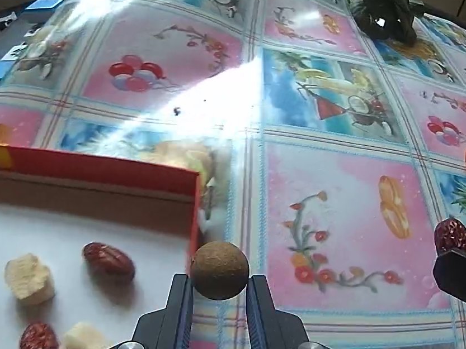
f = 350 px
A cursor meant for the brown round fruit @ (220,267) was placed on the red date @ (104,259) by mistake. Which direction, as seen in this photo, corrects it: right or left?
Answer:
Right
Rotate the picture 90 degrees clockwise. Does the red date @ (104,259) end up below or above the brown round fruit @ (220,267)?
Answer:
Above
